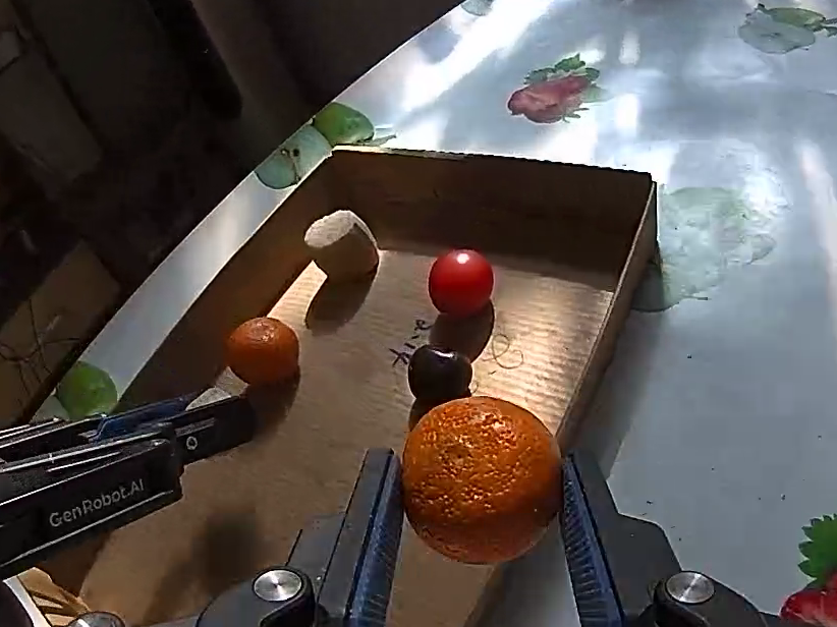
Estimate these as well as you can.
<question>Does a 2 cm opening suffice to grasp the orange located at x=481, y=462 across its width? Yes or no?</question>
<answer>No</answer>
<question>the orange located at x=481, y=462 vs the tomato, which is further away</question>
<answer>The tomato</answer>
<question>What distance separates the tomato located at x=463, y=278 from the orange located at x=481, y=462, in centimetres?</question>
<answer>Roughly 16.6 cm</answer>
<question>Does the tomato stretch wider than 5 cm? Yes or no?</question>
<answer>No</answer>
